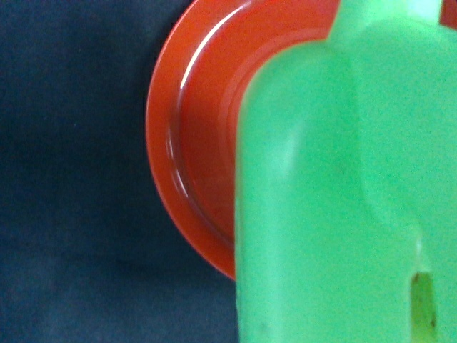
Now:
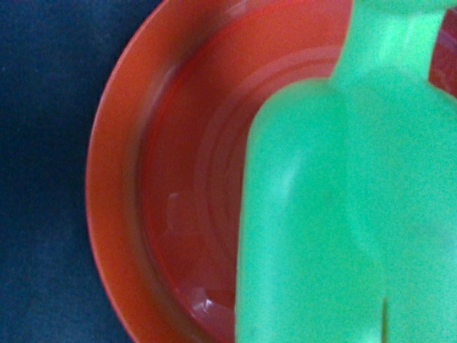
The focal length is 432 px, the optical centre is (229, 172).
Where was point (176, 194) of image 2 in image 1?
[206, 138]
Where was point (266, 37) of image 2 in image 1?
[266, 23]
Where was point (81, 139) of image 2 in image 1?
[137, 101]
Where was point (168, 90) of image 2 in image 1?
[198, 63]
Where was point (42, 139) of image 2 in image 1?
[109, 102]
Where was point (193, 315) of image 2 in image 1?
[221, 222]
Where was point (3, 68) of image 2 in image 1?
[80, 52]
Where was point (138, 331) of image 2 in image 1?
[185, 229]
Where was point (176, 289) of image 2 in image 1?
[208, 204]
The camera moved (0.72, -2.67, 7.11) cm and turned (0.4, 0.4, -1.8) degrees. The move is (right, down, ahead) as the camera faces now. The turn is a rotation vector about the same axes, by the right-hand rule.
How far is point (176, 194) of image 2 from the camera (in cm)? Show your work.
Same point in image 1: (206, 138)
Lens distortion: small
With the camera's turn undone = (206, 138) rotated by (-0.4, -0.4, 1.8) degrees = (204, 140)
Parallax in y = 140 - 194 = -54 px
Pixels from centre = 140 - 172 = -32 px
Depth = (focal length * move down - pixels from centre * move ahead) / parallax = (432 * (-2.67) - (-32) * 7.11) / (-54) = (-1153.44 - (-227.52)) / (-54) = -925.92 / (-54) = 17.1 cm
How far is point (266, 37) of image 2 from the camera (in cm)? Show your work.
Same point in image 1: (266, 23)
Lens distortion: small
With the camera's turn undone = (266, 23) rotated by (-0.4, -0.4, 1.8) degrees = (267, 28)
Parallax in y = 28 - 37 = -9 px, too small to triangulate
Depth by eye ≈ 17.4 cm
